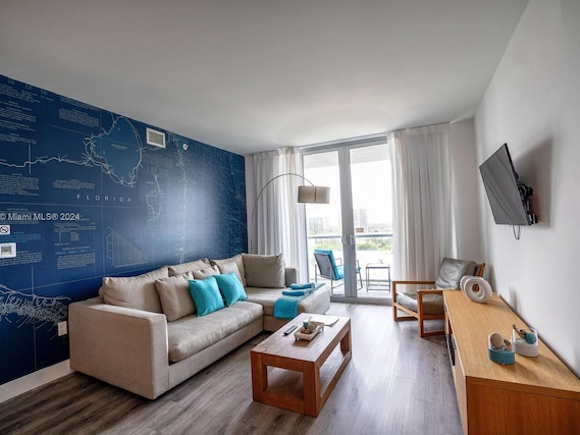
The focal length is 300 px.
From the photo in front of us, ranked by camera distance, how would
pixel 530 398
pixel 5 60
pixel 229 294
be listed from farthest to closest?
pixel 229 294 > pixel 5 60 > pixel 530 398

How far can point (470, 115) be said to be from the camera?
3.94 metres

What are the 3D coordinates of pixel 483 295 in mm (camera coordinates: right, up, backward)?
(1741, -708, -2794)

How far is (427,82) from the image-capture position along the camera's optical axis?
292cm

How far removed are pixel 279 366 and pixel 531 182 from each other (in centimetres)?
214

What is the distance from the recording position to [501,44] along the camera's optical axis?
234 centimetres

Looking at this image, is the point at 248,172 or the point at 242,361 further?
the point at 248,172

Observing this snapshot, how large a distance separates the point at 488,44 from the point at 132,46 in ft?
8.63

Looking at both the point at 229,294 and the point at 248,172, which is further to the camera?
the point at 248,172

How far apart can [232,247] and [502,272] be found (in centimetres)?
367

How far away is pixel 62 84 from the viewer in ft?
8.36

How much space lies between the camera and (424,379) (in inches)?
98.5

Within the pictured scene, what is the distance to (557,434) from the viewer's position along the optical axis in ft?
4.65

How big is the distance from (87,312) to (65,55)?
6.77ft

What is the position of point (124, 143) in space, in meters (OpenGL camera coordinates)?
(-1.89, 0.85, -3.34)

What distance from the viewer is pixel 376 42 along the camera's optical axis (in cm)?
221

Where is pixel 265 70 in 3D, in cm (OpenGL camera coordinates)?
(-21, 124, -252)

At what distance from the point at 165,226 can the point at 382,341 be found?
2921 mm

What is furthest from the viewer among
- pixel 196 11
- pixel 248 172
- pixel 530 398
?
pixel 248 172

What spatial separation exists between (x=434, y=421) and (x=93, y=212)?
3384mm

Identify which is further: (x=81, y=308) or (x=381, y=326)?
(x=381, y=326)

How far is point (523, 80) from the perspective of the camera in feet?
7.02

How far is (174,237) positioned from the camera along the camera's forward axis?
392cm
